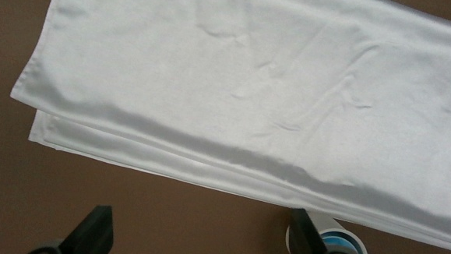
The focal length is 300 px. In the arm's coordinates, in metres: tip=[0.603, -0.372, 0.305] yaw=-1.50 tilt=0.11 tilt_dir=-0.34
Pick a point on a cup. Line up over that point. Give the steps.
Cup: at (334, 238)
Spot straight below the gripper: (205, 151)
Error right in the picture ≈ 0.171 m
Error up in the picture ≈ -0.112 m
Picture right, in the arm's axes = (cos(yaw), sin(yaw)) = (cos(-1.50), sin(-1.50)) = (0.071, -0.997)
Picture up, in the arm's axes = (-sin(yaw), cos(yaw)) = (0.997, 0.071)
Move = error right × picture right + error up × picture up = 0.171 × (0.071, -0.997) + (-0.112) × (0.997, 0.071) = (-0.100, -0.178) m
Target = tip + move = (0.603, -0.372) + (-0.100, -0.178) = (0.503, -0.550) m
Length of the move = √((-0.100)² + (-0.178)²) = 0.204 m
Already lined up (within 0.02 m)? 0.204 ≥ 0.02, so no
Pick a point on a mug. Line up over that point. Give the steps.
Mug: at (362, 251)
Spot straight below the gripper: (205, 151)
Error right in the picture ≈ 0.206 m
Error up in the picture ≈ -0.127 m
Picture right, in the arm's axes = (cos(yaw), sin(yaw)) = (cos(-1.50), sin(-1.50)) = (0.071, -0.997)
Picture up, in the arm's axes = (-sin(yaw), cos(yaw)) = (0.997, 0.071)
Move = error right × picture right + error up × picture up = 0.206 × (0.071, -0.997) + (-0.127) × (0.997, 0.071) = (-0.112, -0.214) m
Target = tip + move = (0.603, -0.372) + (-0.112, -0.214) = (0.491, -0.586) m
Length of the move = √((-0.112)² + (-0.214)²) = 0.242 m
Already lined up (within 0.02 m)? 0.242 ≥ 0.02, so no
